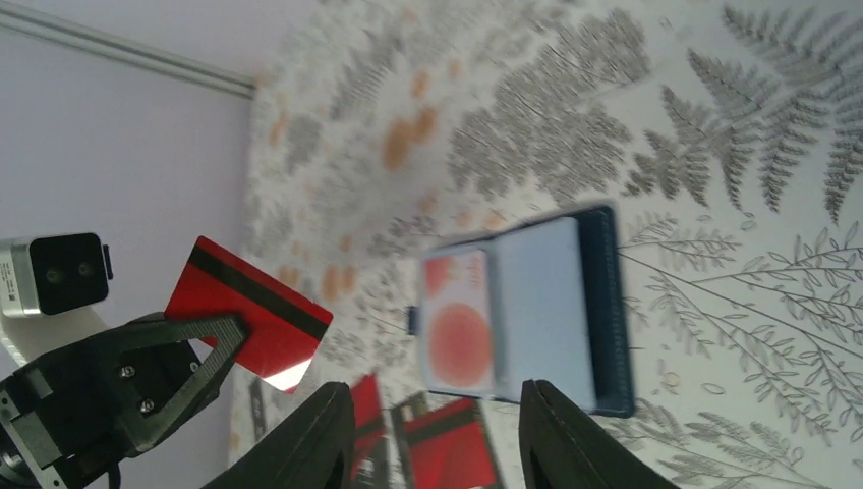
Query: With respect to the red card at (223, 287), does a leftward slide of the gripper in the camera image move it toward it or away from it?
Result: toward it
Query: If the card holder at (597, 229) gets towed away from the middle of the image, which side goes last, left or right?
Result: left
Query: Relative to the red card at (223, 287), does the gripper go away from or toward it when sliding slightly left in the camera's view?
Result: toward
